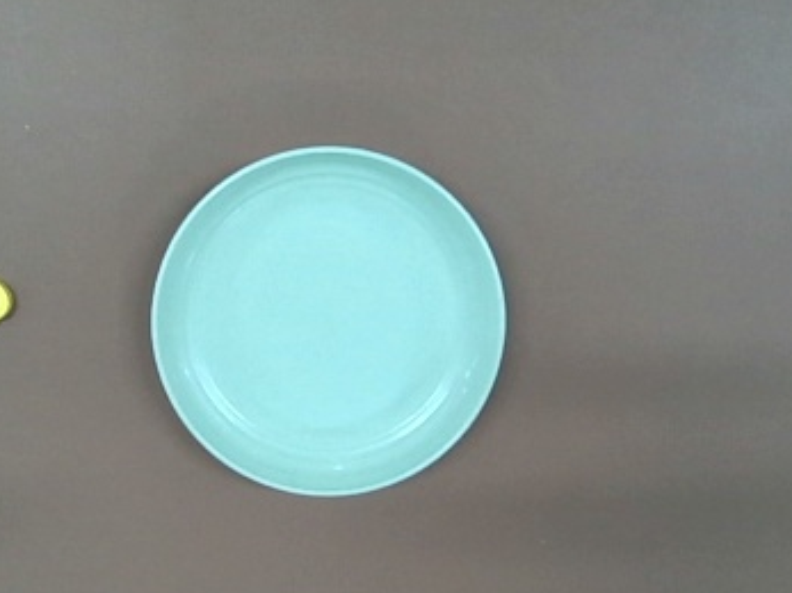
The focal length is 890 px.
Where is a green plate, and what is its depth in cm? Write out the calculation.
Location: (332, 320)
Edge pixels: (154, 320), (503, 320)
Size in pixels = 503 - 154 = 349 px
Real size ~ 19.6 cm
Depth = focal length * real size / size in pixels = 890 * 19.6 / 349 = 50.0 cm
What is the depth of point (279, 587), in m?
0.56
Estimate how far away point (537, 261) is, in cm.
51.1
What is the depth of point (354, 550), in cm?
55.7
